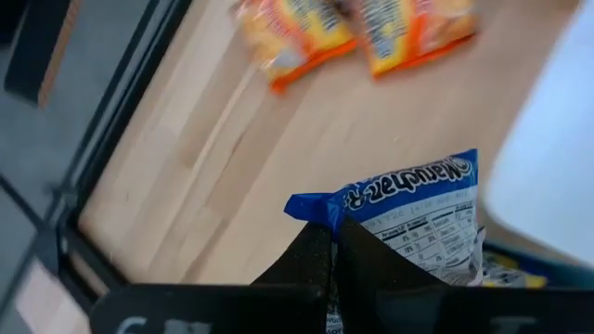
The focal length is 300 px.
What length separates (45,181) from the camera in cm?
179.4

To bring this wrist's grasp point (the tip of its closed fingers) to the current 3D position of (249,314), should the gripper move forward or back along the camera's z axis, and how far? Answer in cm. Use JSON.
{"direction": "back", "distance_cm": 7.3}

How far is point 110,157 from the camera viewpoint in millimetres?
501

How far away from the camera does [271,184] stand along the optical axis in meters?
0.398

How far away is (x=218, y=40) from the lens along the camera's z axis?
0.451 metres

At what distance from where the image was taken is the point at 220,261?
16.27 inches

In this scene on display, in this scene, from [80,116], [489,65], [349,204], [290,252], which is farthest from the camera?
[80,116]

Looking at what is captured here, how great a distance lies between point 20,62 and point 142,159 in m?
2.286

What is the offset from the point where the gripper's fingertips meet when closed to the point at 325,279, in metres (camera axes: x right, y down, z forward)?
(-0.005, 0.004, -0.047)

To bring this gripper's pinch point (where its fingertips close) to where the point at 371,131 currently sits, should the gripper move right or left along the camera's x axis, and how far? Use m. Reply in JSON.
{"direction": "right", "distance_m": 0.076}

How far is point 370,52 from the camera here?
1.095 feet

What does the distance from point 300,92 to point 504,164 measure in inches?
9.71

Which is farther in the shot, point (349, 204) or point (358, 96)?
point (358, 96)

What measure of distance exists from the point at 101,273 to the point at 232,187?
262 millimetres

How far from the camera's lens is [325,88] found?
38.5cm

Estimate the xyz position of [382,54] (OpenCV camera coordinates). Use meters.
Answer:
(0.090, -0.126, 0.325)

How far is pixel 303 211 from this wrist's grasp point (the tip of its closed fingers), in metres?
0.010

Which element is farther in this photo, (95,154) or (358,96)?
(95,154)

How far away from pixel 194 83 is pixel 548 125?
44.5 cm

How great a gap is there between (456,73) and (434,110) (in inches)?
1.85

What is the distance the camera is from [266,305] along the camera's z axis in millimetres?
36

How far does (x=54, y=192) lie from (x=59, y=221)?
0.160 ft

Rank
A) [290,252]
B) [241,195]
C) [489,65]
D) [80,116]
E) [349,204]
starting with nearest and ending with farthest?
[290,252] → [349,204] → [489,65] → [241,195] → [80,116]

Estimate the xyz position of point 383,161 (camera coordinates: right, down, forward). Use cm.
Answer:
(9.8, -0.9, 35.1)

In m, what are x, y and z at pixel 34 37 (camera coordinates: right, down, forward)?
(-1.728, -0.865, 1.942)

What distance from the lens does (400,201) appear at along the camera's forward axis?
0.411ft

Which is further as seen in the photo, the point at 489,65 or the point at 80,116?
the point at 80,116
